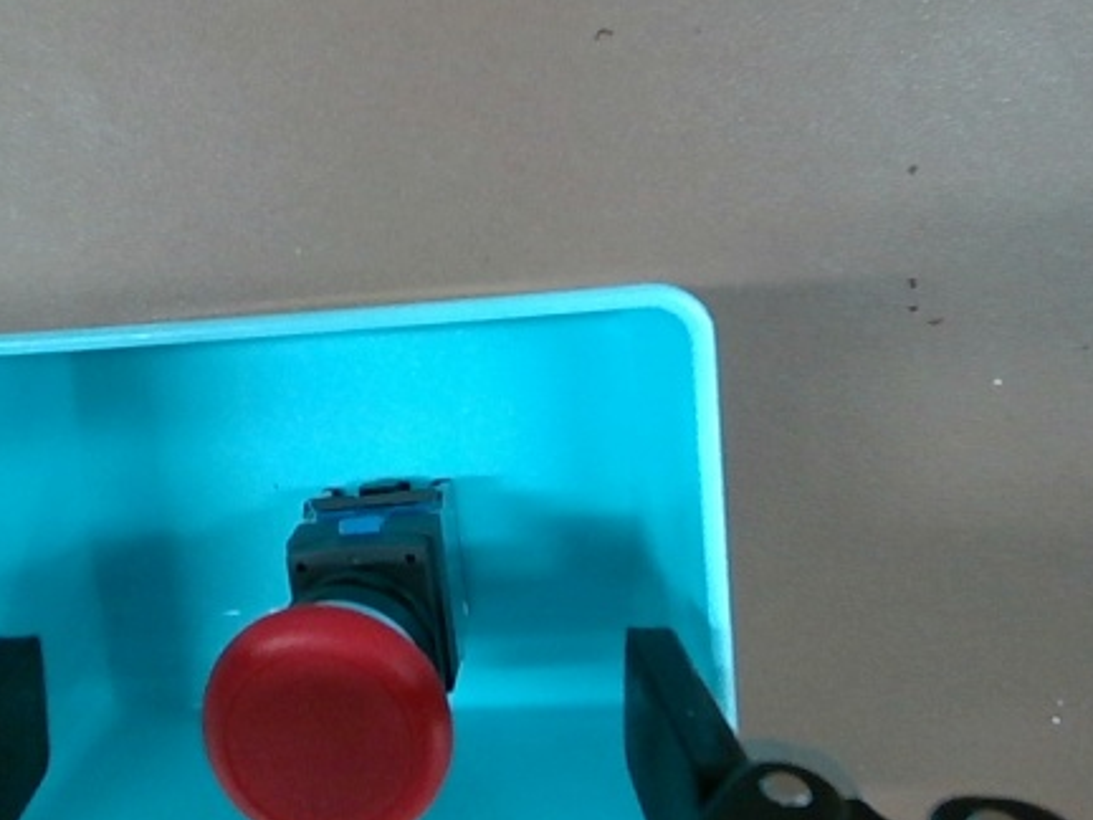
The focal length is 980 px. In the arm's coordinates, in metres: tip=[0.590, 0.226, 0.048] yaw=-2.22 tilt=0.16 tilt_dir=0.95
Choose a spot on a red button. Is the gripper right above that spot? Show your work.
Red button: pixel (325, 704)
Going straight down, the gripper lands at: (341, 655)
Gap right in the picture ≈ 0.004 m
Gap up in the picture ≈ 0.005 m, after correcting for the viewing angle (in raw pixels, the point is below the landing spot)
Picture right, in the arm's axes = (cos(yaw), sin(yaw)) = (cos(-2.22), sin(-2.22)) = (-0.605, -0.797)
Picture up, in the arm's axes = (-sin(yaw), cos(yaw)) = (0.797, -0.605)
Move = gap right · picture right + gap up · picture up = 0.004 · (-0.605, -0.797) + 0.005 · (0.797, -0.605) = (0.002, -0.006) m
Goal = tip + move = (0.590, 0.226) + (0.002, -0.006) = (0.592, 0.220) m
Length of the move = √(0.002² + (-0.006)²) = 0.006 m
Lined up (within 0.02 m)? 0.006 < 0.02, so yes
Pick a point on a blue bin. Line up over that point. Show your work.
Blue bin: pixel (94, 489)
Going straight down, the gripper lands at: (341, 655)
Gap right in the picture ≈ -0.068 m
Gap up in the picture ≈ 0.011 m
Picture right, in the arm's axes = (cos(yaw), sin(yaw)) = (cos(-2.22), sin(-2.22)) = (-0.605, -0.797)
Picture up, in the arm's axes = (-sin(yaw), cos(yaw)) = (0.797, -0.605)
Move = gap right · picture right + gap up · picture up = -0.068 · (-0.605, -0.797) + 0.011 · (0.797, -0.605) = (0.050, 0.048) m
Goal = tip + move = (0.590, 0.226) + (0.050, 0.048) = (0.640, 0.274) m
Length of the move = √(0.050² + 0.048²) = 0.069 m
Lined up already (within 0.02 m)? 0.069 ≥ 0.02, so no
